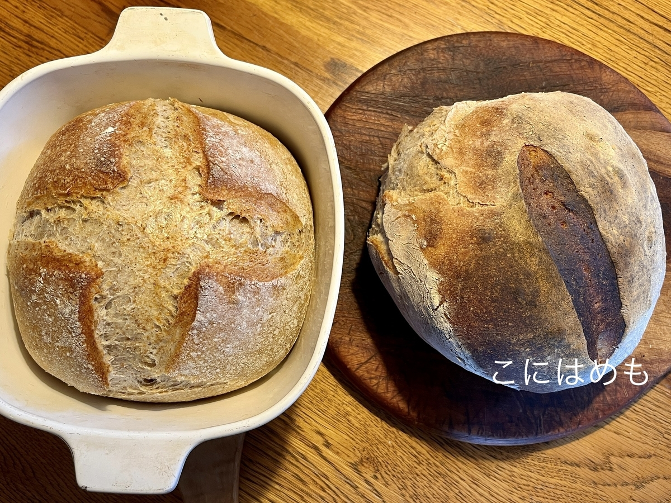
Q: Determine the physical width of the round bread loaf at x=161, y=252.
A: 19.4 cm
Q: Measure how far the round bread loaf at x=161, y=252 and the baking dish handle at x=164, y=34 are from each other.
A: 13.9 cm
